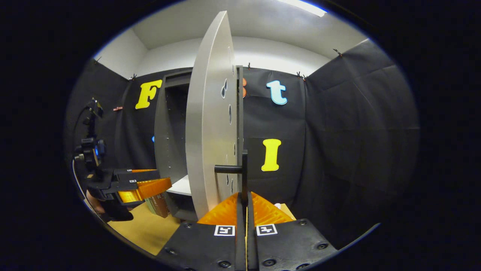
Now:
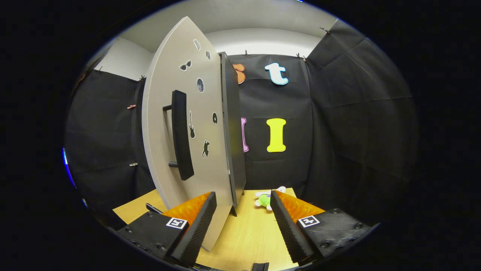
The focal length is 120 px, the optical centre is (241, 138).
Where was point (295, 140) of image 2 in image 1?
[288, 160]
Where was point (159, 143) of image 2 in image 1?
moved
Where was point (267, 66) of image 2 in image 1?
[269, 84]
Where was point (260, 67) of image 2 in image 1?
[262, 83]
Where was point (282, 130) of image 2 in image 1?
[277, 151]
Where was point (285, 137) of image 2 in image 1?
[279, 157]
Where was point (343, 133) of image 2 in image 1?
[335, 156]
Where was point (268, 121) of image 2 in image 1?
[265, 141]
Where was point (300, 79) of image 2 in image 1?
[297, 100]
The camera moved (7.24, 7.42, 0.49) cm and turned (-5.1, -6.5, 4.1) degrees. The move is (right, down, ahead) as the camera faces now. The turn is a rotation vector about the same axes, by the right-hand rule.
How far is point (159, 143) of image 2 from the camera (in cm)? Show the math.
Same point in image 1: it moved, so can't triangulate
Depth ~ 13.7 cm
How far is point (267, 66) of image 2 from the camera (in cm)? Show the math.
Same point in image 1: (269, 84)
Lens distortion: too large to triangulate
Depth ~ 89.4 cm
